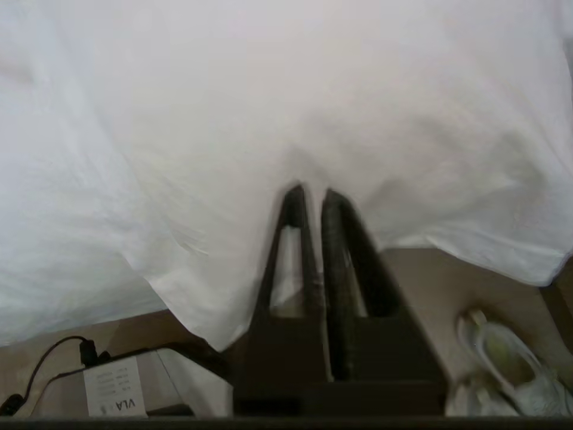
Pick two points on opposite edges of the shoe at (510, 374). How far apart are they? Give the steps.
Actual span ≈ 9.3 cm
Endpoints: (498, 385), (534, 354)
Span in pixels = √((534 - 498)² + (385 - 354)²) = 48 px
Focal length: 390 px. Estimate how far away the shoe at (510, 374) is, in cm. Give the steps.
Depth = focal length × actual span / span in pixels = 390 × 9.3 / 48 = 75.6 cm
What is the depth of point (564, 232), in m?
0.316
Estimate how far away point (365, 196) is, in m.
0.286
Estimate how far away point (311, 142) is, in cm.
26.1
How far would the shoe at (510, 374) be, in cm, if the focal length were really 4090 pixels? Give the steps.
Depth = focal length × actual span / span in pixels = 4090 × 9.3 / 48 = 792.4 cm
